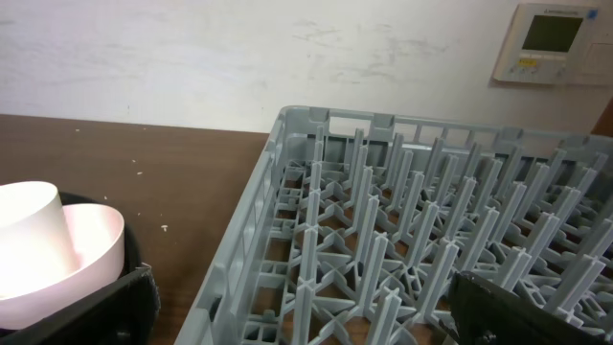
The pink bowl seen at (96,239): still ahead of the fingertips after they advance 100 millimetres in the direction they face?
Answer:
yes
